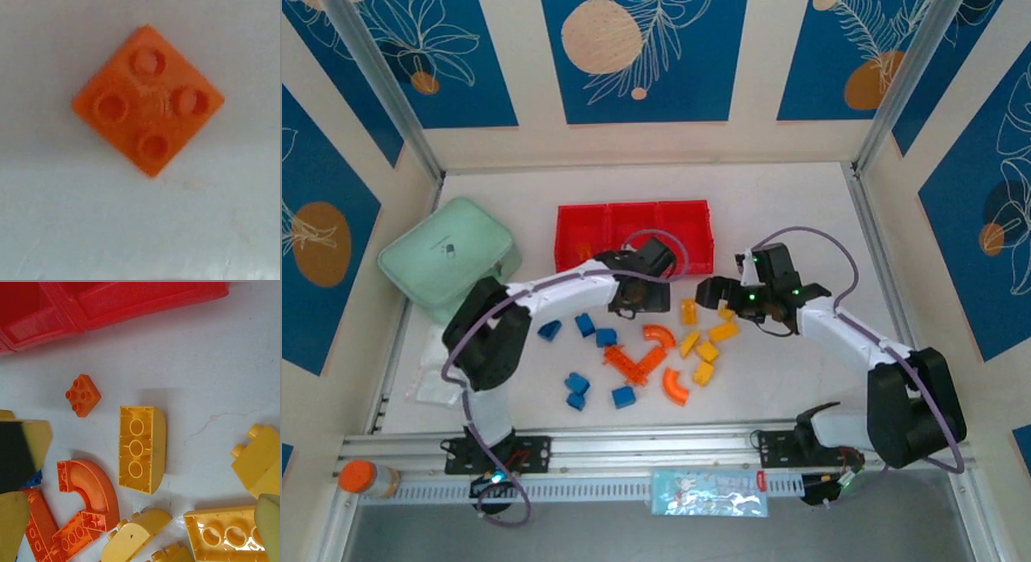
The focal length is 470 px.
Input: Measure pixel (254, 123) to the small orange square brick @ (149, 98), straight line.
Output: Approximately 3.8 cm.
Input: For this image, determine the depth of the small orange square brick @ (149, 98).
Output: Somewhere near 12.9 cm.
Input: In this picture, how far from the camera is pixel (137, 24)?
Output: Roughly 13.5 cm.
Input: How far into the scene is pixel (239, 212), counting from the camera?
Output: Roughly 15.3 cm from the viewpoint.
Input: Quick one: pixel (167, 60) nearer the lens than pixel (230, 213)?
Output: Yep.
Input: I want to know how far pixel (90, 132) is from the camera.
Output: Its depth is about 13.9 cm.
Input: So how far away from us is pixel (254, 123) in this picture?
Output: Estimated at 14.8 cm.
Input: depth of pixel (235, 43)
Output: 14.2 cm, roughly.
